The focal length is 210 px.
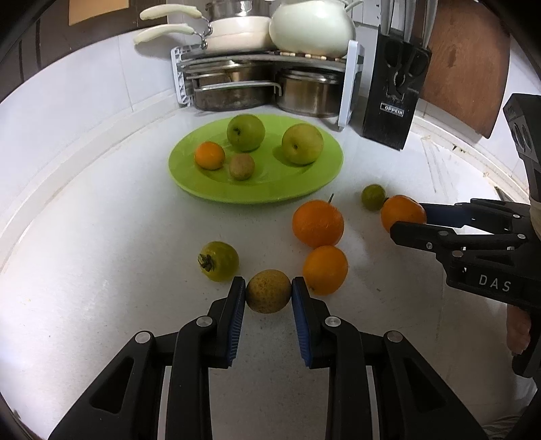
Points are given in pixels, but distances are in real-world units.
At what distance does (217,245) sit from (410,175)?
28.9 cm

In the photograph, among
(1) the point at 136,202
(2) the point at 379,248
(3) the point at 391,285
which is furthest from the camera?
(1) the point at 136,202

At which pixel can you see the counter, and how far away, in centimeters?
(101,271), 15.2 centimeters

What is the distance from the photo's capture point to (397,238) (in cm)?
13.9

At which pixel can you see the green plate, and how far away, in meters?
[189, 176], 0.210 meters

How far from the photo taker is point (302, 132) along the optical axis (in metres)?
0.21

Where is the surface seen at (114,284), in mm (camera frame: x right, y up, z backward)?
(-138, -49, -145)

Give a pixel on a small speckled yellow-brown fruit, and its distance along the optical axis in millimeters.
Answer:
(268, 291), 111 millimeters

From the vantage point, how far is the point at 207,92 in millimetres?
354

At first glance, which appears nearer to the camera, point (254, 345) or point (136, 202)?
point (254, 345)

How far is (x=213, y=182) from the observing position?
0.21 meters

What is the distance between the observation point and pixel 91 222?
0.629 feet

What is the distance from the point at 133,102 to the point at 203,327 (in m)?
0.50

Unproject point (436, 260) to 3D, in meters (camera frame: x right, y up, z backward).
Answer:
(0.172, -0.031, -0.161)

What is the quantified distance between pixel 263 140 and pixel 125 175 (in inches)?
8.21

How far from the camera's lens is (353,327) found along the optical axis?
7.0 cm

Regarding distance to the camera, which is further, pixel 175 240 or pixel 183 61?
pixel 183 61

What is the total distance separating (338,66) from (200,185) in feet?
0.90

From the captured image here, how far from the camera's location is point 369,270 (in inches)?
6.21

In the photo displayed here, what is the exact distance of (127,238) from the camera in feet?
0.58
